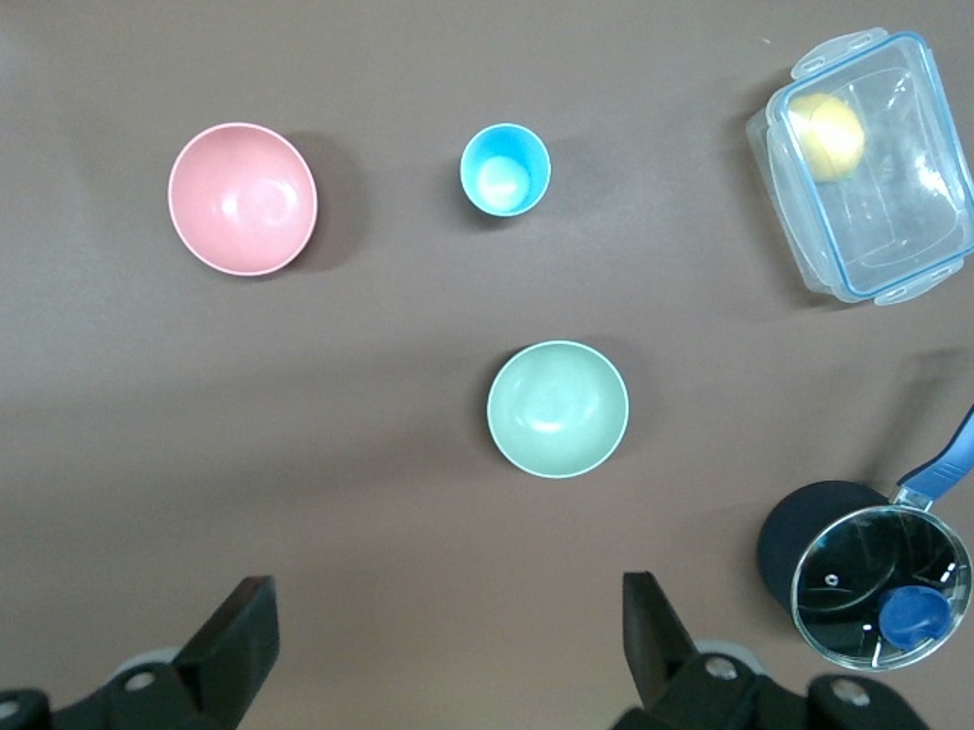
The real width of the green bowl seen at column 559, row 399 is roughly 141mm.
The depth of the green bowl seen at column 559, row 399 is 611mm.
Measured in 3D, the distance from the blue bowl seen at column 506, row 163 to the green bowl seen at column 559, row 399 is 240mm.
